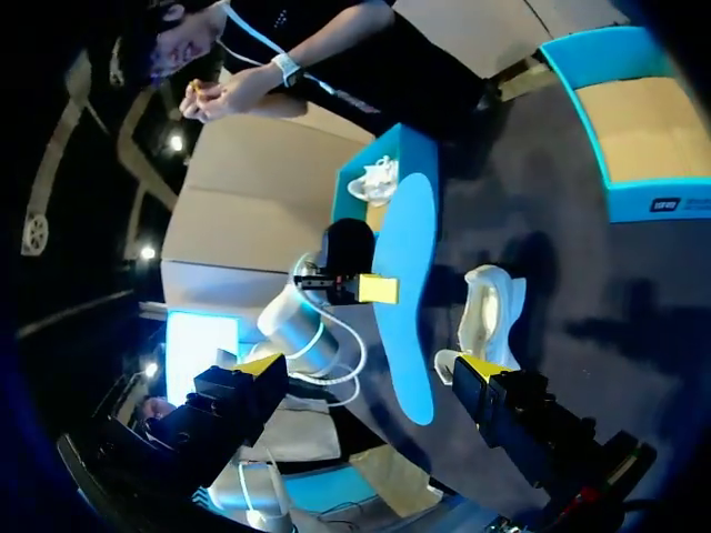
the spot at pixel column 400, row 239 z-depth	21.5 centimeters.
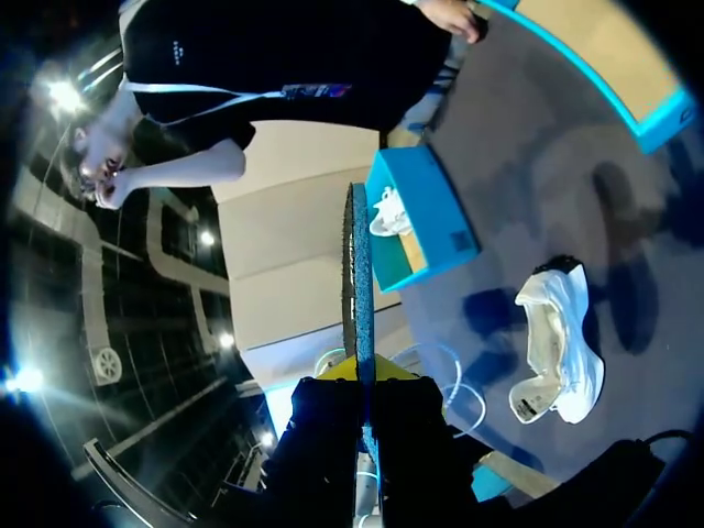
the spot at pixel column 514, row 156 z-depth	30.4 centimeters.
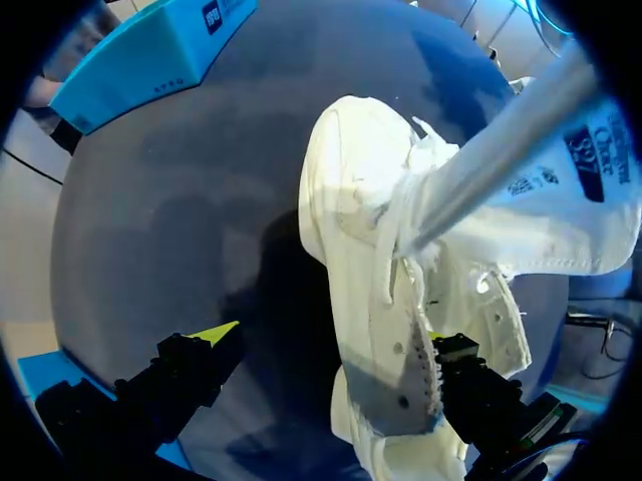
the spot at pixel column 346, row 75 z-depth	19.1 centimeters.
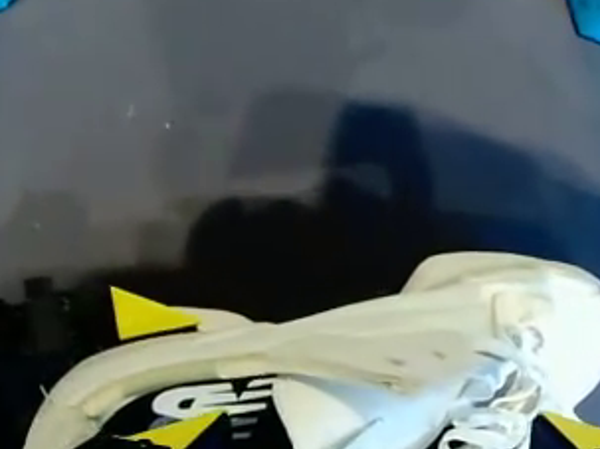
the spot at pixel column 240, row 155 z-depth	20.7 centimeters.
